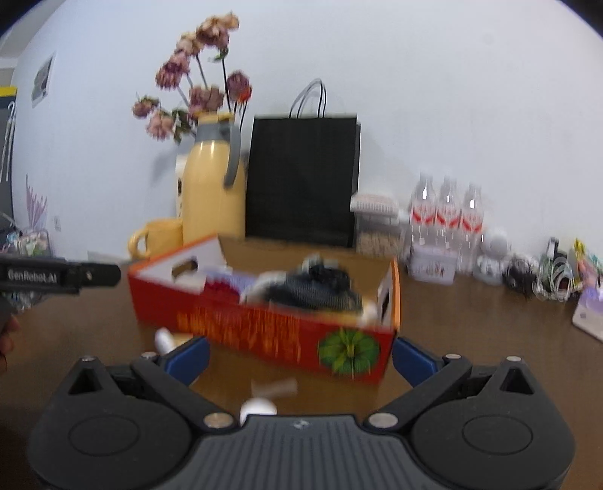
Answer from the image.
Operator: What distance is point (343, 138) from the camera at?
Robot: ~54.1 centimeters
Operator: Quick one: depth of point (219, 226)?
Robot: ~54.4 centimeters
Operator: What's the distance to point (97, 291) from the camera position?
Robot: ~40.6 centimeters
